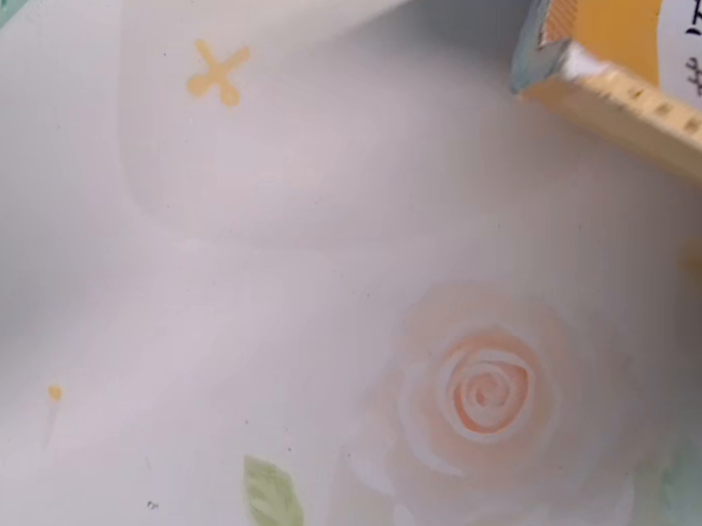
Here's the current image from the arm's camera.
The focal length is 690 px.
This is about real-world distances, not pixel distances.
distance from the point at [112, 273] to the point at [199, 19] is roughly 8.5 cm
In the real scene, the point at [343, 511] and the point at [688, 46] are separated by 18.4 cm, point to point.
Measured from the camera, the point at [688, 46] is 25.1 cm away.
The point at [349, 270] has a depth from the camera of 23.3 cm.
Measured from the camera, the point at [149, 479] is 21.6 cm away.
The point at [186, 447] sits 21.9 cm from the camera.
